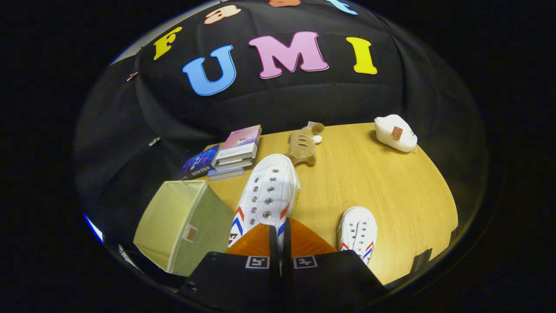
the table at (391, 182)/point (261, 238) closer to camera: Point (261, 238)
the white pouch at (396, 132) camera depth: 35.2 centimetres
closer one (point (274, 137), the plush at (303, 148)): The plush at (303, 148)
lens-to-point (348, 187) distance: 37.2 centimetres
